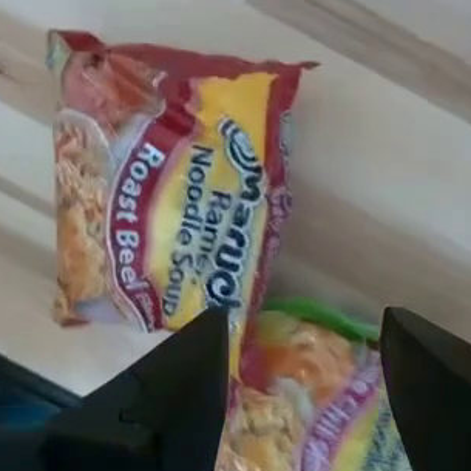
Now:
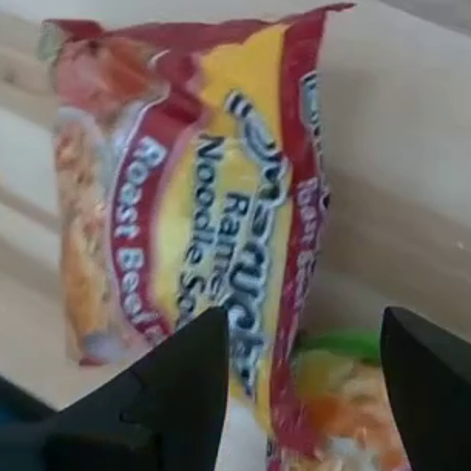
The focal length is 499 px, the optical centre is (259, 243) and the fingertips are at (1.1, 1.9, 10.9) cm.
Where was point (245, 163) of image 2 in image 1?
[229, 170]
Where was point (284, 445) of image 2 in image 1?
[243, 384]
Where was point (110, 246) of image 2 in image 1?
[110, 227]
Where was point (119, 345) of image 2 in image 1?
[110, 307]
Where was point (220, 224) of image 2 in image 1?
[206, 215]
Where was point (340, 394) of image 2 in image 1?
[287, 344]
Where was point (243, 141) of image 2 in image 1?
[228, 153]
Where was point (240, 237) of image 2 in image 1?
[222, 225]
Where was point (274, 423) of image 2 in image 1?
[240, 368]
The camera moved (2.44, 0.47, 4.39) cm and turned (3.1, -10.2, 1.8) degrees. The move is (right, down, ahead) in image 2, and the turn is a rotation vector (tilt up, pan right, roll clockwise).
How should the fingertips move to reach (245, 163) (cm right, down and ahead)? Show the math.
Match in image 1: (229, 170)
Lens distortion: small
Without the rotation = (229, 170) rotated by (-3.1, 10.2, -1.8) degrees = (316, 197)
Parallax in x = 316 - 245 = 71 px
Pixels from centre = 316 - 259 = 57 px
Depth = (focal length × move right - pixels from centre × move ahead) / parallax = (499 × 2.44 - 57 × 4.39) / 71 = (1217.56 - 250.23) / 71 = 967.33 / 71 = 13.6 cm
Right of the camera = (x - centre x) × depth / focal length = (245 - 259) × 13.6 / 499 = -0.4 cm
Down from the camera = (y - centre y) × depth / focal length = (163 - 243) × 13.6 / 499 = -2.2 cm
From the fingertips = (right, down, depth) - fingertips = (-0.4, -2.2, 13.6) - (1.1, 1.9, 10.9) = (-1.5, -4.1, 2.7) cm
Would closing now pinch that exact spot? no
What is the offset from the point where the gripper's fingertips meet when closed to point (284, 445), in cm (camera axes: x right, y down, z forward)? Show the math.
Match in image 1: (243, 384)
Lens distortion: small
Without the rotation = (243, 384) rotated by (-3.1, 10.2, -1.8) degrees = (338, 414)
Parallax in x = 338 - 284 = 54 px
Pixels from centre = 338 - 259 = 79 px
Depth = (focal length × move right - pixels from centre × move ahead) / parallax = (499 × 2.44 - 79 × 4.39) / 54 = (1217.56 - 346.81) / 54 = 870.75 / 54 = 16.1 cm
Right of the camera = (x - centre x) × depth / focal length = (284 - 259) × 16.1 / 499 = 0.8 cm
Down from the camera = (y - centre y) × depth / focal length = (445 - 243) × 16.1 / 499 = 6.5 cm
From the fingertips = (right, down, depth) - fingertips = (0.8, 6.5, 16.1) - (1.1, 1.9, 10.9) = (-0.3, 4.6, 5.2) cm
Would closing now pinch that exact spot? no
